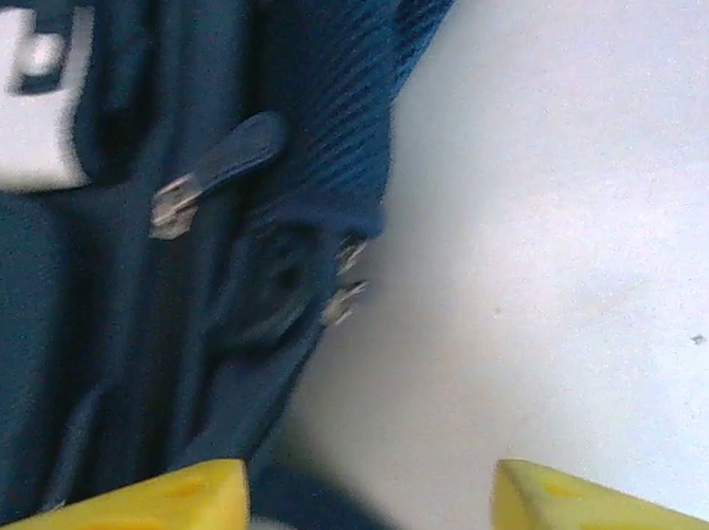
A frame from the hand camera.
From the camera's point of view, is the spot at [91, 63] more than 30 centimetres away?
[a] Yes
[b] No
b
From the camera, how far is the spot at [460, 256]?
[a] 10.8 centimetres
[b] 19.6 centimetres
b
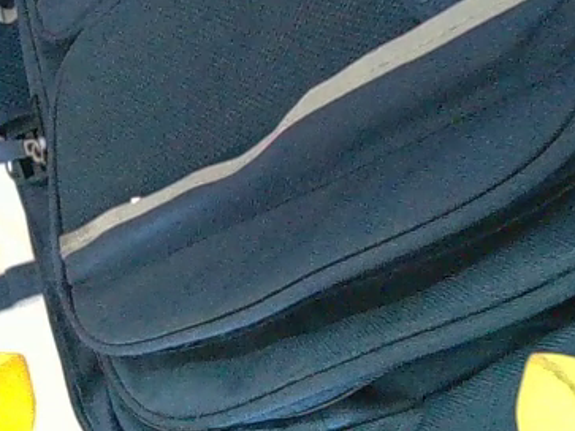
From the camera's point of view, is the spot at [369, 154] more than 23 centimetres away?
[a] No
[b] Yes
a
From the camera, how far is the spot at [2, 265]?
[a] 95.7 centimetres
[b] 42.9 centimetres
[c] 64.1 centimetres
b
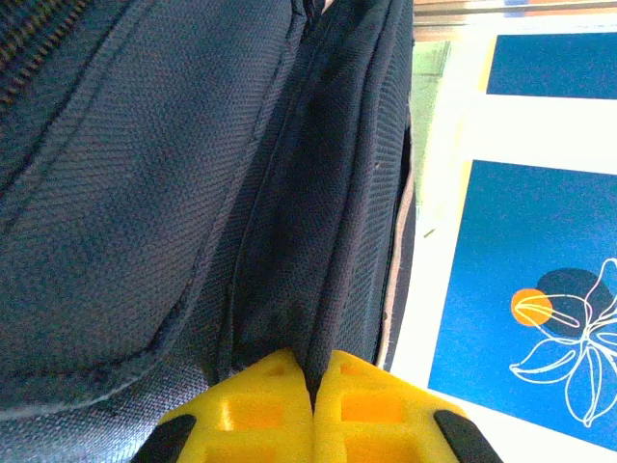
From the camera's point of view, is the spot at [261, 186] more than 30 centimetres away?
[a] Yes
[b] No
b
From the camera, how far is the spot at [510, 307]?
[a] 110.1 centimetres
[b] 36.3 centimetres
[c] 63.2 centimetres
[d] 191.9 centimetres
c
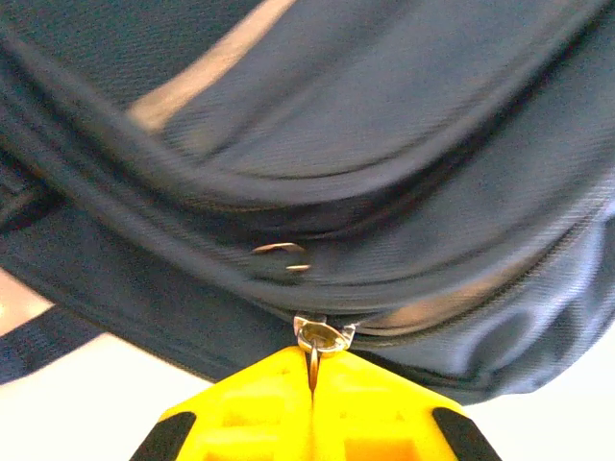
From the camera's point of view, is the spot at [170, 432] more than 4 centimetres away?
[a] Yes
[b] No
a
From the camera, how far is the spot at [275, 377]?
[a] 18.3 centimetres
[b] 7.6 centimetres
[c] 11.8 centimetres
b
